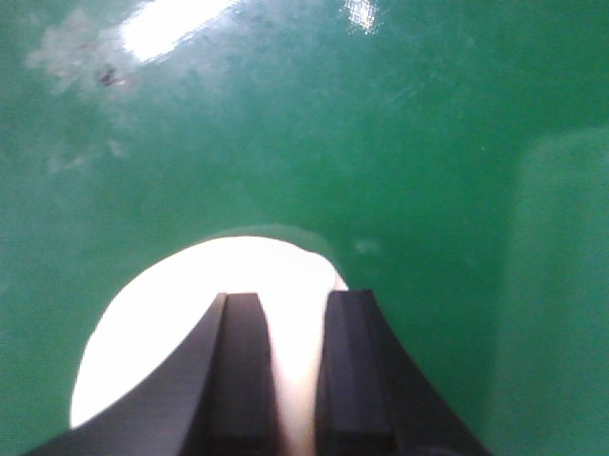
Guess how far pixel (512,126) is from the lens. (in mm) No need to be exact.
168
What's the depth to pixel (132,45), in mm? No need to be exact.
165
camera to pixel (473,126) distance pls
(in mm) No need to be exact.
168
